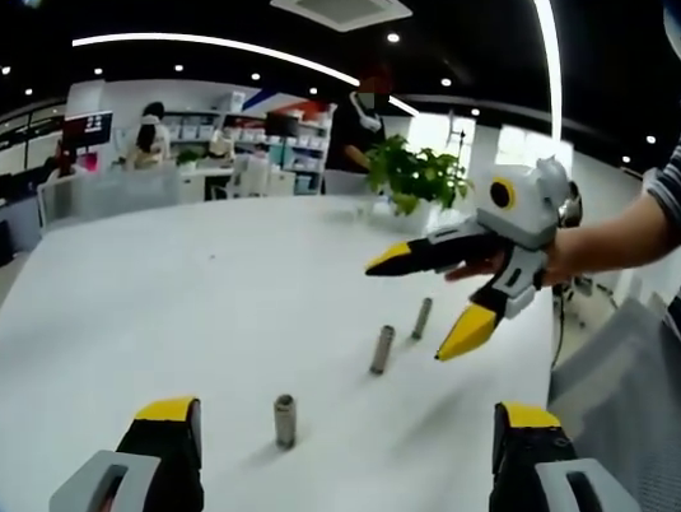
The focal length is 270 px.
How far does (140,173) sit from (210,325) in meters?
0.966

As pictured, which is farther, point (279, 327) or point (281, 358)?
point (279, 327)

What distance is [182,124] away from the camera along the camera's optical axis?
12.498 feet

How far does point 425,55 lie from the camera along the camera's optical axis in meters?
3.146

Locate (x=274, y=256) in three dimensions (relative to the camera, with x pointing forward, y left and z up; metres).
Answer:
(0.540, 0.135, 0.000)

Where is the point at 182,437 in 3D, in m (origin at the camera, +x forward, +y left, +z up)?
(0.063, 0.054, -0.058)

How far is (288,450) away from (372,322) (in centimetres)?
21.9

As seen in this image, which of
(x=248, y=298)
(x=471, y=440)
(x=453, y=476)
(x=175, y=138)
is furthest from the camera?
(x=175, y=138)

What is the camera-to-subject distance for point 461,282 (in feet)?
1.781

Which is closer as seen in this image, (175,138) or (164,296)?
(164,296)

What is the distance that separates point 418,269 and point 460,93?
5136 mm

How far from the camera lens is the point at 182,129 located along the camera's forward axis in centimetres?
384.7

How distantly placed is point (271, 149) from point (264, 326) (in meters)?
4.131

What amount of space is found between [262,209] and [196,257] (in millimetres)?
520

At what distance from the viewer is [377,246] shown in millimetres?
703

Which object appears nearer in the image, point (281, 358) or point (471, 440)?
point (471, 440)

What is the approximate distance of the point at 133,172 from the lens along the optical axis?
827mm

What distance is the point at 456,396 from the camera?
236 millimetres

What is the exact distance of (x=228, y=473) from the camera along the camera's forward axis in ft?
0.443

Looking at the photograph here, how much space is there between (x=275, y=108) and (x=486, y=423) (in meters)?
5.665

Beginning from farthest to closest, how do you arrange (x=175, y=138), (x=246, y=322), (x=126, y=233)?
(x=175, y=138)
(x=126, y=233)
(x=246, y=322)

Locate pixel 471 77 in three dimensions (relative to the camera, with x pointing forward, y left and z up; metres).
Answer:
(3.290, -2.050, 2.969)

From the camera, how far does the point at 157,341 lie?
0.250m
